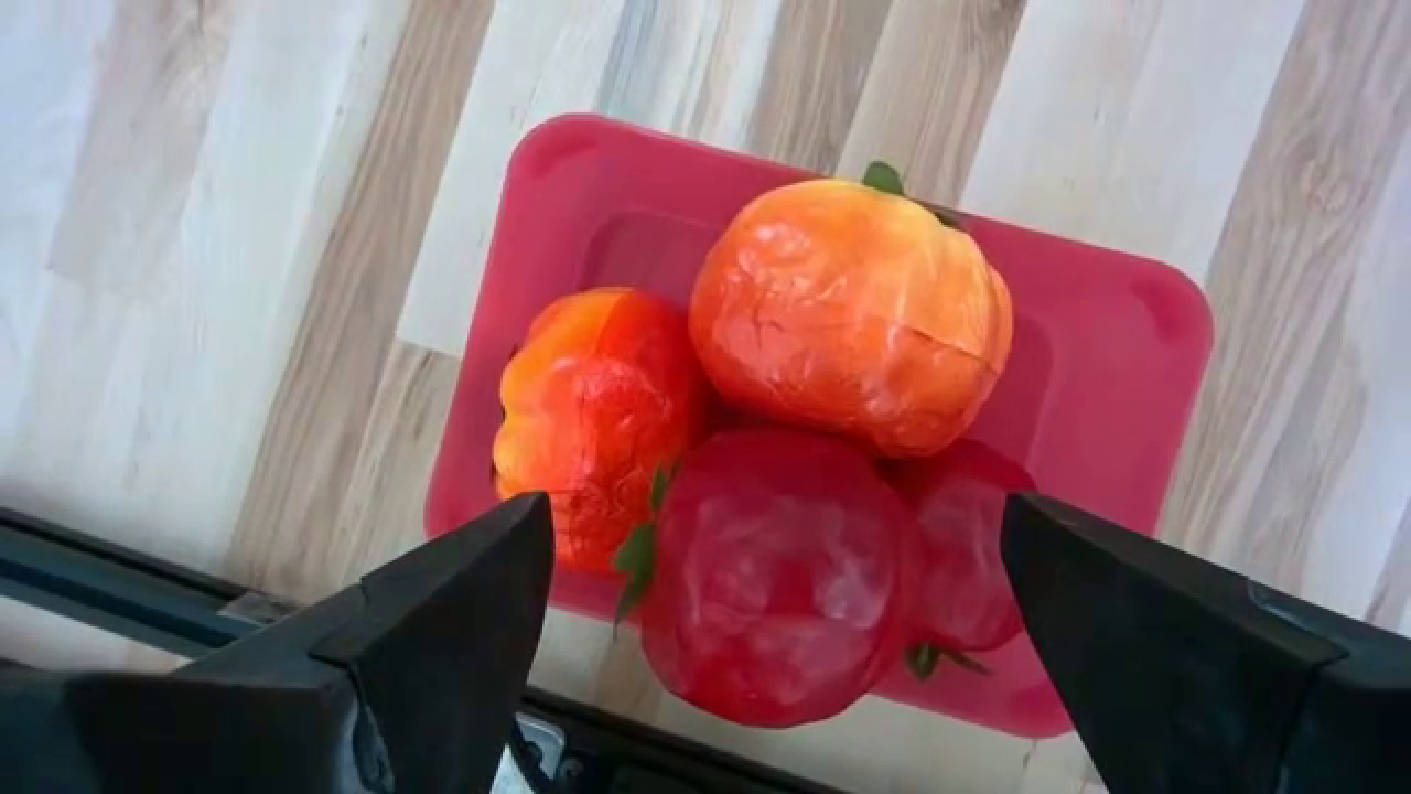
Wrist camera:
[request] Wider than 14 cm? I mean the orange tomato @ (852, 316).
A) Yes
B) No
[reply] B
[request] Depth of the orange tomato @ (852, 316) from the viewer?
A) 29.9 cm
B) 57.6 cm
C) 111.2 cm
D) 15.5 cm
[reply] D
